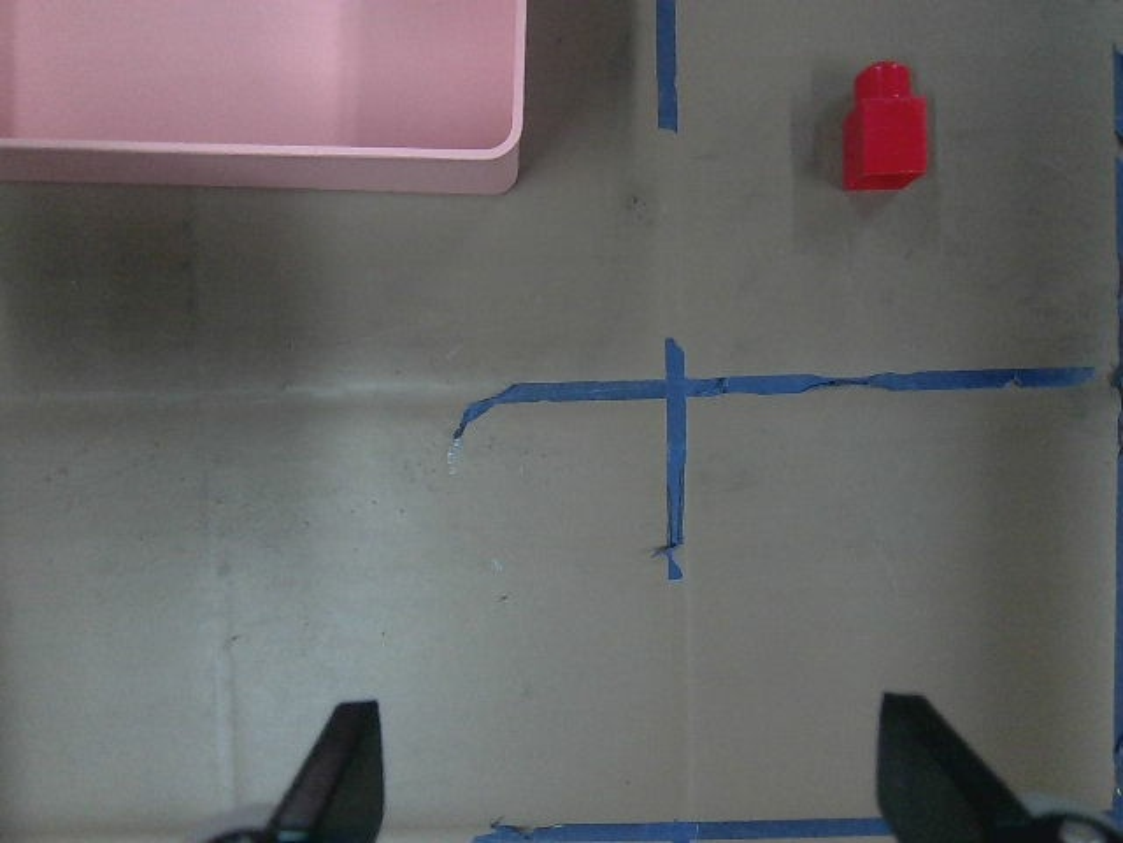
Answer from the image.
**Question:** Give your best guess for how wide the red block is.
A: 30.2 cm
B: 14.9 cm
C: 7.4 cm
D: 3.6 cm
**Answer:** D

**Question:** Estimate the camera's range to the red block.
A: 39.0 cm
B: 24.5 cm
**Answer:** A

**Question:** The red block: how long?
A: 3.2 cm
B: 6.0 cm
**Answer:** B

